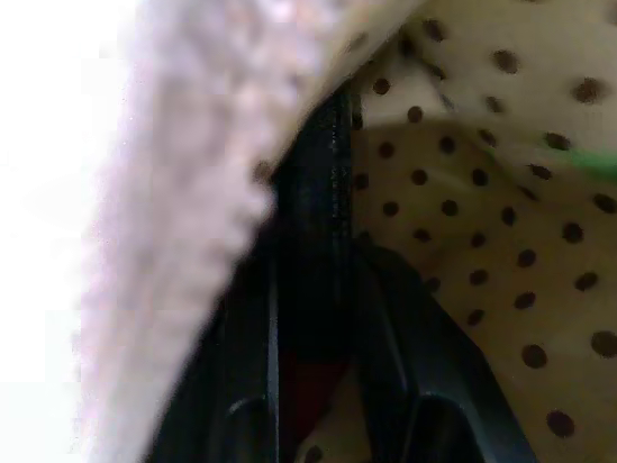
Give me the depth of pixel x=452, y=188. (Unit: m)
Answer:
It's about 0.099 meters away.
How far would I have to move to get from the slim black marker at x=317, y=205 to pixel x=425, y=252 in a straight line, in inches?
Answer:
About 1.2 inches, straight-line.
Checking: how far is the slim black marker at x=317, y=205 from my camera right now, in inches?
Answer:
The camera is 3.2 inches from the slim black marker at x=317, y=205.
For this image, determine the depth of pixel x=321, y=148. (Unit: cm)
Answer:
8.1 centimeters or so.
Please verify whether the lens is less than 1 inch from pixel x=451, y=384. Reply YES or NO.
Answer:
NO.
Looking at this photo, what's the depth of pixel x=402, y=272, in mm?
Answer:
Pixel x=402, y=272 sits about 77 millimeters away.
